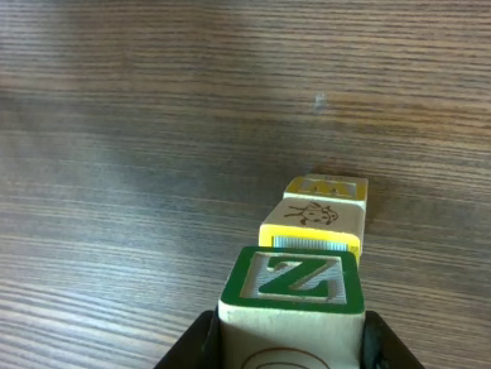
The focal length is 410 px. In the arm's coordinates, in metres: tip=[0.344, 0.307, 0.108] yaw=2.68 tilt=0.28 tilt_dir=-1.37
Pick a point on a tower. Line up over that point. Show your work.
Tower: pixel (314, 223)
Spot straight below the gripper: (290, 331)
Offset right in the picture: about 0.002 m
Offset up in the picture: about 0.017 m
Picture right, in the arm's axes = (cos(yaw), sin(yaw)) = (cos(2.68), sin(2.68)) = (-0.895, 0.445)
Picture up, in the arm's axes = (-sin(yaw), cos(yaw)) = (-0.445, -0.895)
Move = offset right * picture right + offset up * picture up = 0.002 * (-0.895, 0.445) + 0.017 * (-0.445, -0.895) = (-0.009, -0.014) m
New position = tip + move = (0.344, 0.307) + (-0.009, -0.014) = (0.335, 0.293) m
Length of the move = sqrt((-0.009)^2 + (-0.014)^2) = 0.017 m
Lined up before the move (within 0.02 m)? 0.017 < 0.02, so yes
